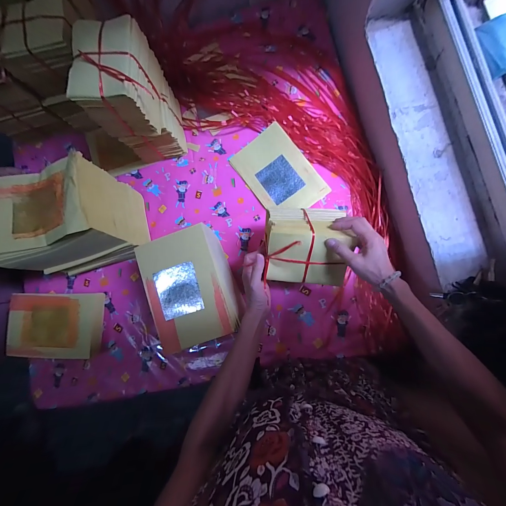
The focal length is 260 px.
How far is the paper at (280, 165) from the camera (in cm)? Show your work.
Edges: (255, 137), (310, 206)
Physical size ~ 22.8 cm
Apparent size = sqrt((310 - 255)**2 + (206 - 137)**2) = 88 px
Depth = focal length * physical size / apparent size = 260 * 22.8 / 88 = 67.4 cm
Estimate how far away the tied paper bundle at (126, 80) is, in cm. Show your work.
Edges: (81, 19), (152, 162)
Physical size ~ 36.9 cm
Apparent size = sqrt((152 - 81)**2 + (162 - 19)**2) = 160 px
Depth = focal length * physical size / apparent size = 260 * 36.9 / 160 = 60.0 cm
